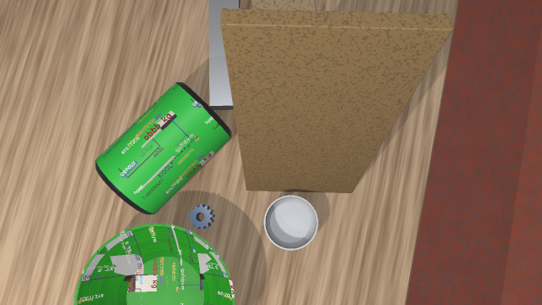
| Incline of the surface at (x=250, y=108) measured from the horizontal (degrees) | 75 |
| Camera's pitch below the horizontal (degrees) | 82 |
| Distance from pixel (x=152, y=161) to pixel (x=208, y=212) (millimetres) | 81 |
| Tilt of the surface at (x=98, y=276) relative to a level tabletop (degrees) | 52 |
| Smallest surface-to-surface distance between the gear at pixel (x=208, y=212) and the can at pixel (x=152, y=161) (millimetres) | 22 |
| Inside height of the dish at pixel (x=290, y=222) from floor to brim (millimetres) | 15 |
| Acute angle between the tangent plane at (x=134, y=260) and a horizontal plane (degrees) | 48 |
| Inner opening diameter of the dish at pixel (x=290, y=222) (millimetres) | 50 |
